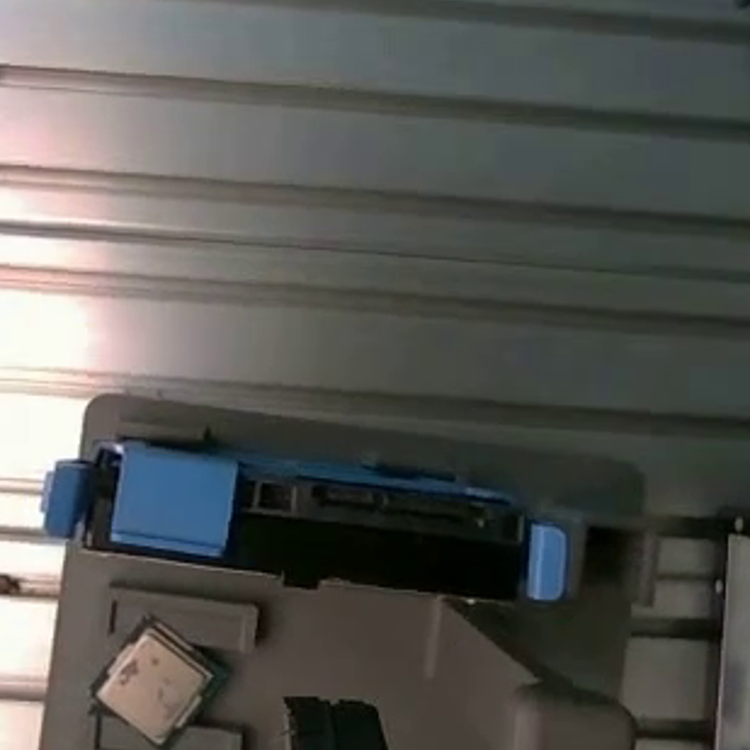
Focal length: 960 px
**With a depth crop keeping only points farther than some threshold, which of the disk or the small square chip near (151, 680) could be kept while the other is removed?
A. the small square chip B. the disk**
A.

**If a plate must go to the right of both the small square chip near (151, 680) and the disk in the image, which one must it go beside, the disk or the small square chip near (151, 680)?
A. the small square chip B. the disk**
B.

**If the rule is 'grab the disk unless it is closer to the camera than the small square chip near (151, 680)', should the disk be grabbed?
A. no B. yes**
A.

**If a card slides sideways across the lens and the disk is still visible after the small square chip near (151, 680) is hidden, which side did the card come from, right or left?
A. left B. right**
A.

